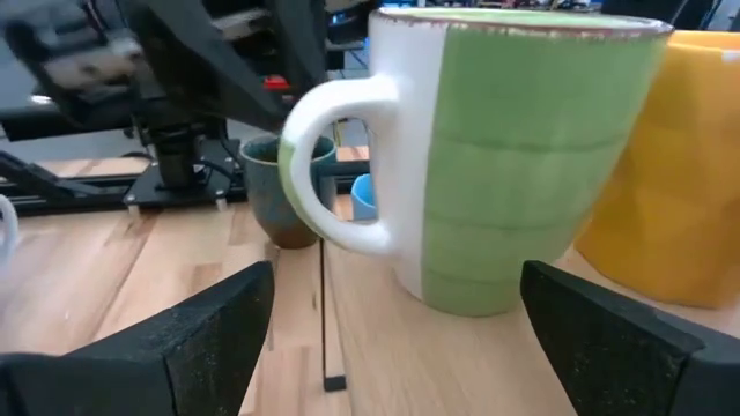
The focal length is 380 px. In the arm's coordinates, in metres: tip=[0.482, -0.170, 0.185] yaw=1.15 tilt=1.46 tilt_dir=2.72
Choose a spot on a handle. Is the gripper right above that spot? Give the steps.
Handle: at (359, 98)
Spot straight below the gripper: (393, 371)
Offset right in the image ~ -0.015 m
Offset up in the image ~ 0.025 m
Image right, in the arm's axes = (cos(yaw), sin(yaw)) = (cos(1.15), sin(1.15)) = (0.408, 0.913)
Image up, in the arm's axes = (-sin(yaw), cos(yaw)) = (-0.913, 0.408)
Move = offset right * image right + offset up * image up = -0.015 * (0.408, 0.913) + 0.025 * (-0.913, 0.408) = (-0.029, -0.003) m
Goal = tip + move = (0.482, -0.170) + (-0.029, -0.003) = (0.453, -0.173) m
Distance to move = sqrt((-0.029)**2 + (-0.003)**2) = 0.029 m
Lined up (within 0.02 m)? 0.029 >= 0.02, so no
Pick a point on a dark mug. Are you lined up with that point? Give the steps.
Dark mug: at (286, 229)
Spot straight below the gripper: (393, 371)
Offset right in the image ~ -0.092 m
Offset up in the image ~ 0.256 m
Image right, in the arm's axes = (cos(yaw), sin(yaw)) = (cos(1.15), sin(1.15)) = (0.408, 0.913)
Image up, in the arm's axes = (-sin(yaw), cos(yaw)) = (-0.913, 0.408)
Move = offset right * image right + offset up * image up = -0.092 * (0.408, 0.913) + 0.256 * (-0.913, 0.408) = (-0.271, 0.020) m
Goal = tip + move = (0.482, -0.170) + (-0.271, 0.020) = (0.211, -0.150) m
Distance to move = sqrt((-0.271)**2 + 0.020**2) = 0.272 m
Lined up (within 0.02 m)? 0.272 >= 0.02, so no
